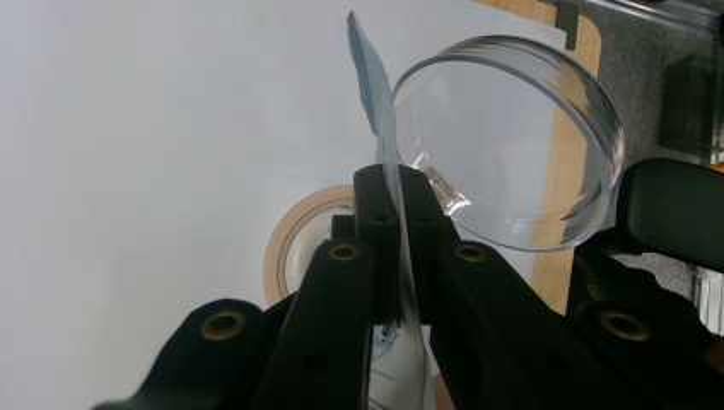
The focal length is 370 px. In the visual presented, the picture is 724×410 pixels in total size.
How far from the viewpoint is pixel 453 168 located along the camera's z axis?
15.7cm

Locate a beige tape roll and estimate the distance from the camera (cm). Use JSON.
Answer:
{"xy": [294, 238], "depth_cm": 16.8}

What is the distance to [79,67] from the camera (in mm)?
255

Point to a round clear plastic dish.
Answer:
(513,146)

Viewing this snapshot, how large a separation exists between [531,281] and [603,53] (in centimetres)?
112.1

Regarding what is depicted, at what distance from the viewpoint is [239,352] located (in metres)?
0.055

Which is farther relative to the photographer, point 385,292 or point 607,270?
point 607,270

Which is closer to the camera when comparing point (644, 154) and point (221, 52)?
point (221, 52)

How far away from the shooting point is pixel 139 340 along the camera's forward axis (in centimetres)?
23.5

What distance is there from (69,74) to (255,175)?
0.474 feet

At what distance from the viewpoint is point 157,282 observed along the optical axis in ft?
0.793

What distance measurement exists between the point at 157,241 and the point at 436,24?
10.36 inches

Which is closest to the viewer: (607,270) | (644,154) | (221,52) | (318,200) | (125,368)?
(318,200)

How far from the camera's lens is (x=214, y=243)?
0.820ft

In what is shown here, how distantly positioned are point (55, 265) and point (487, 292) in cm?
27.7

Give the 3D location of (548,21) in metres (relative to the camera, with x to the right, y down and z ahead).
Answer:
(0.164, -0.162, 0.323)

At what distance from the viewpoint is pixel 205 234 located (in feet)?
0.820

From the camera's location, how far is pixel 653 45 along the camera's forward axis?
1122 mm

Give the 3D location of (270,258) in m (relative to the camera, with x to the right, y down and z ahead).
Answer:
(-0.040, 0.024, 0.164)
